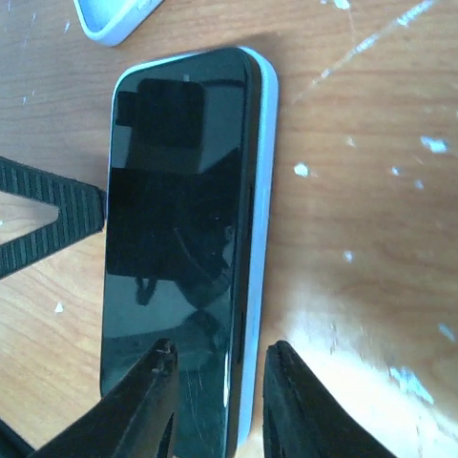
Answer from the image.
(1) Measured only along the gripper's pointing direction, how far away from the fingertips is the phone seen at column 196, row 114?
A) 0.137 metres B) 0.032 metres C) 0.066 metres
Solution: C)
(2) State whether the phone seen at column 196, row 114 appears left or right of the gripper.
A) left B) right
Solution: A)
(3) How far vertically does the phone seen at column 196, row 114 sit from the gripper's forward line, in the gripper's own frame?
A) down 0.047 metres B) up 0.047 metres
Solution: B)
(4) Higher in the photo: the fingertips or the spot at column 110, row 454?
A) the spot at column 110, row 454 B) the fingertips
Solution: B)
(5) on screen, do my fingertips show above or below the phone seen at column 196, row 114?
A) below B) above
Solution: A)
